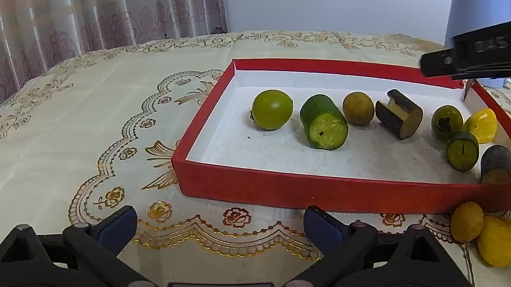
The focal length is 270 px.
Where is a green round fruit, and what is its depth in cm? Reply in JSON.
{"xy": [271, 109], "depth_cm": 22.0}
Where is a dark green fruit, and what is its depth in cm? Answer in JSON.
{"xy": [446, 123], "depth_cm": 17.8}
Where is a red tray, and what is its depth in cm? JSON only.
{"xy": [330, 190], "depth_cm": 14.5}
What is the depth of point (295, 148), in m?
0.213
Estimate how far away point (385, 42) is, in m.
0.454
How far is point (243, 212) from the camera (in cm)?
17.1
